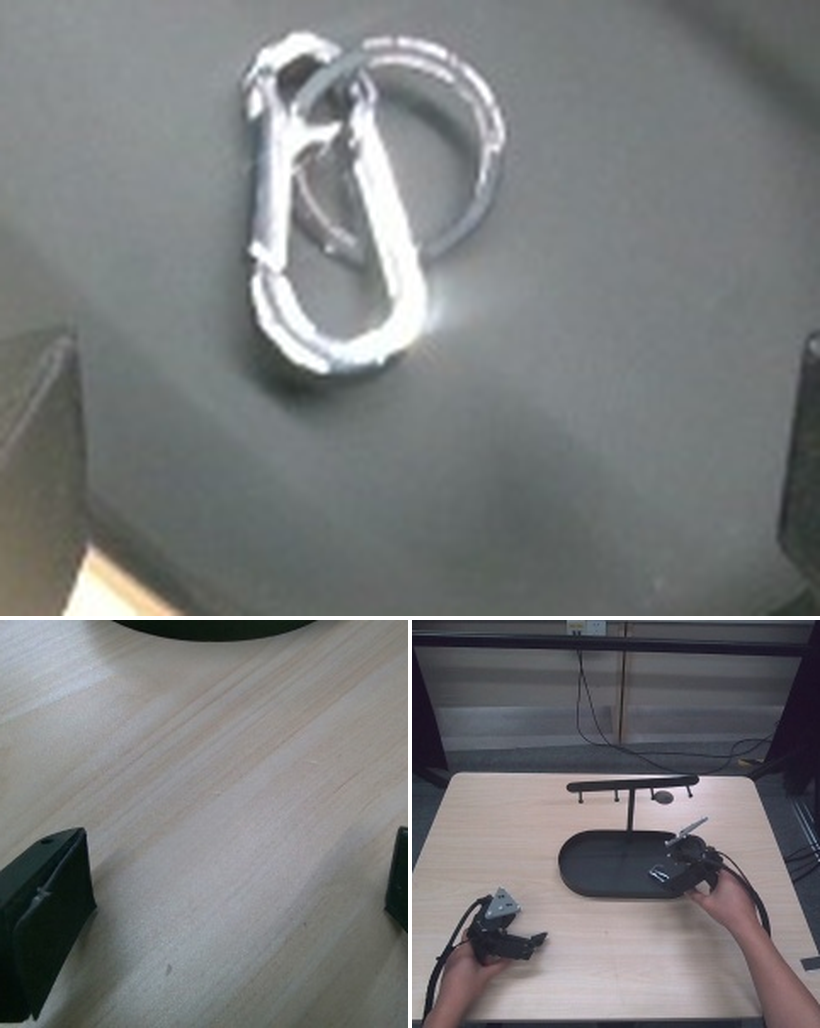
Query: How far off is point x=419, y=240 from whoever took this picture in meters?
Result: 0.148 m
Query: Under 0.19 m from the camera, point x=433, y=443?
Result: yes
Query: Find the distance between point x=724, y=536 and point x=530, y=404. (Unit: meters)
Result: 0.032 m
